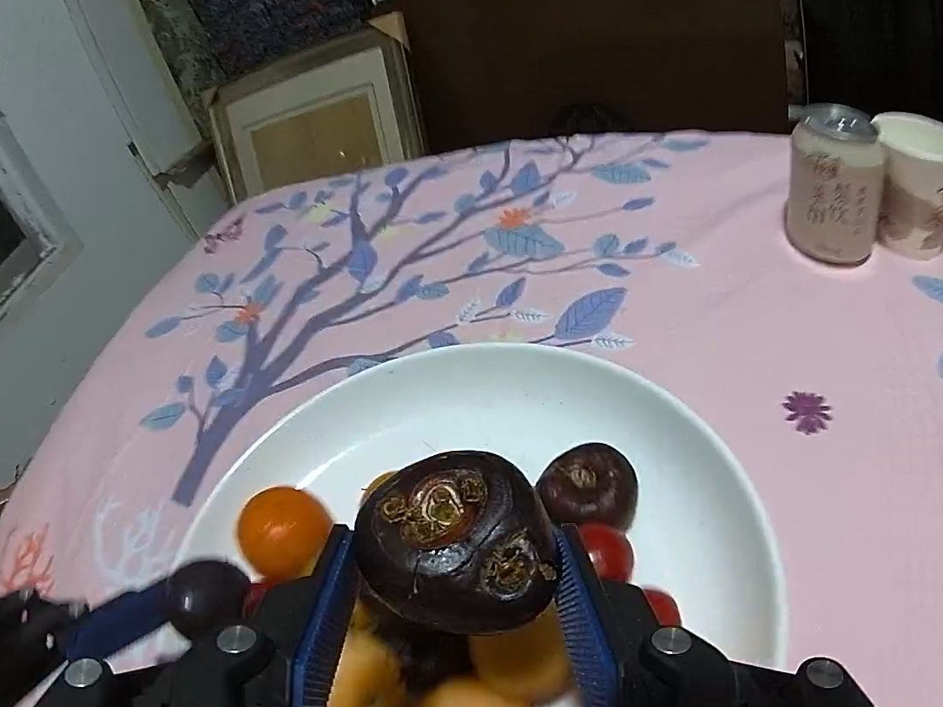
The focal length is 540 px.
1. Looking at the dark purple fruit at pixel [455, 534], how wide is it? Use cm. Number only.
4.3
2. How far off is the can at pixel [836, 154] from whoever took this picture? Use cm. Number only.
22.5
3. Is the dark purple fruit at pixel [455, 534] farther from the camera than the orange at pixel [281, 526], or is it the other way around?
orange
